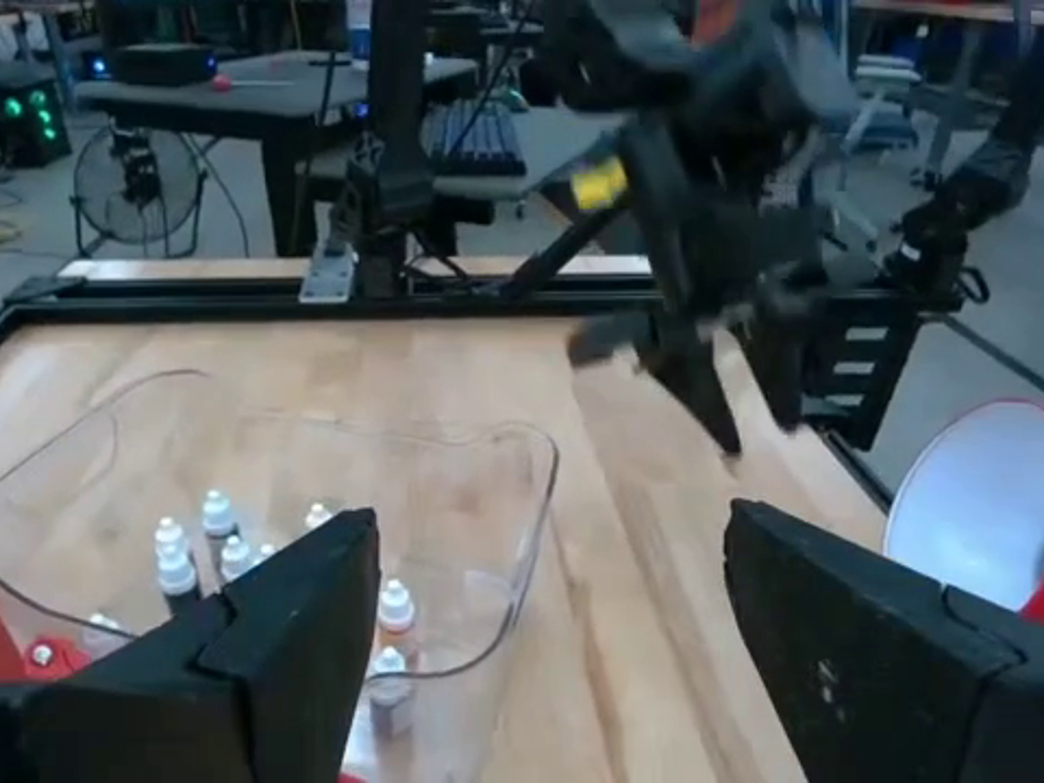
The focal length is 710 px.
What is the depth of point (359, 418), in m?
0.566
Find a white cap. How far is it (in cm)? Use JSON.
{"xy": [394, 599], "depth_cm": 36.8}
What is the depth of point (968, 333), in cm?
249.4
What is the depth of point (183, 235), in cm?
317.3
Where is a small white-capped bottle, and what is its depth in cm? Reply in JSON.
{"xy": [390, 688], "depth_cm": 35.7}
